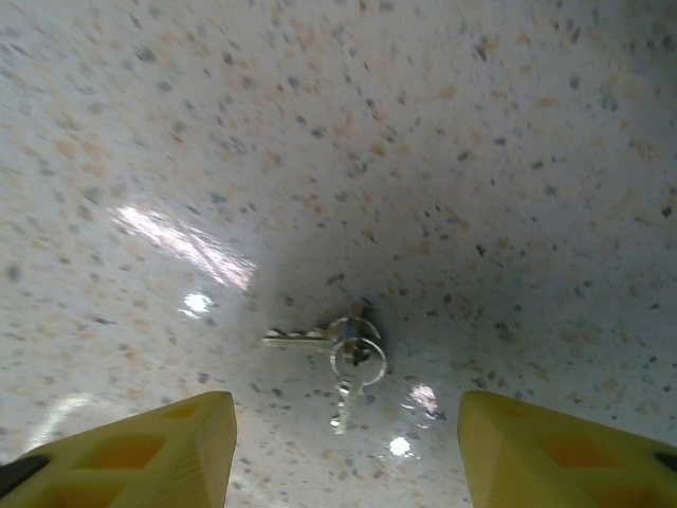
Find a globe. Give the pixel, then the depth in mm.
No globe in view, so I can't say.

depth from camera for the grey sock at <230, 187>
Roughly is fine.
The camera can't see the grey sock from here.

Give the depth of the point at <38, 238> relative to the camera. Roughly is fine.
113 mm

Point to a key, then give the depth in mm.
<307, 338>, 108 mm

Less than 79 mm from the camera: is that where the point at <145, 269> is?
no

